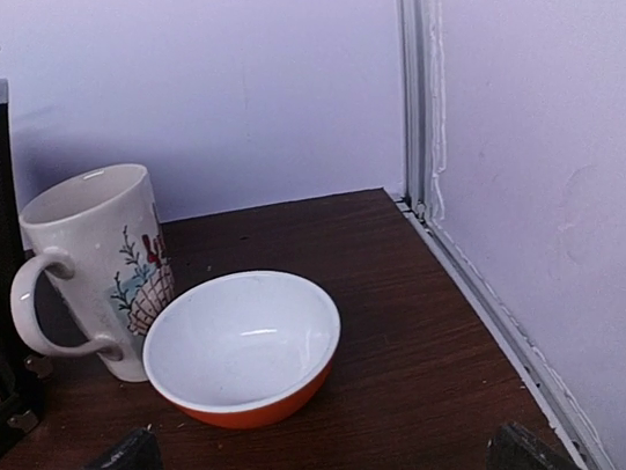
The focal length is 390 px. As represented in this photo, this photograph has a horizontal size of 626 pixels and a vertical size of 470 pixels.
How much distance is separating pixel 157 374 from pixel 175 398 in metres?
0.03

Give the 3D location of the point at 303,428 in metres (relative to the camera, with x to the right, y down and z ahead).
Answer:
(-0.006, 0.117, 0.218)

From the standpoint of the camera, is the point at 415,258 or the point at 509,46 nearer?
the point at 509,46

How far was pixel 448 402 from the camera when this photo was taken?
22.1 centimetres

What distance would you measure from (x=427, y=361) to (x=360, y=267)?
0.13 m

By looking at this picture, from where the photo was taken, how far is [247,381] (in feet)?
0.77

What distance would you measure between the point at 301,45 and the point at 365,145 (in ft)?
0.48

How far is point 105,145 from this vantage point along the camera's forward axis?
17.43 inches

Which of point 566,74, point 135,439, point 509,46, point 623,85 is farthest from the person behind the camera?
point 509,46

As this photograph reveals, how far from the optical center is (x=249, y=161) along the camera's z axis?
0.48 metres

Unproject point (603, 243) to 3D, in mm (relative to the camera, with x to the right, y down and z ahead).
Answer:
(186, 4, 205)

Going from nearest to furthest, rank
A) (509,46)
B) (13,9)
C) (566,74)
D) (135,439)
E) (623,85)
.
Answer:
(135,439)
(623,85)
(566,74)
(509,46)
(13,9)

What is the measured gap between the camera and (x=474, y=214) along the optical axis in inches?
14.96

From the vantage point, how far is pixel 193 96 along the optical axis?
0.43 m

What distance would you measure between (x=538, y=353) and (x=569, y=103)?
20.4cm

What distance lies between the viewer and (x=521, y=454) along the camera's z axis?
7.6 cm

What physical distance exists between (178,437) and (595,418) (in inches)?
11.47

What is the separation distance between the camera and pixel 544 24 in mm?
214

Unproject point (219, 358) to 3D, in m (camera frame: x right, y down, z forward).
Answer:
(-0.062, 0.081, 0.245)

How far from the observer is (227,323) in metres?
0.26

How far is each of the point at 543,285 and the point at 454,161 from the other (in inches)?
6.86

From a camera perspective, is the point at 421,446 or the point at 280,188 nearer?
the point at 421,446

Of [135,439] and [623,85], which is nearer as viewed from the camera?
[135,439]
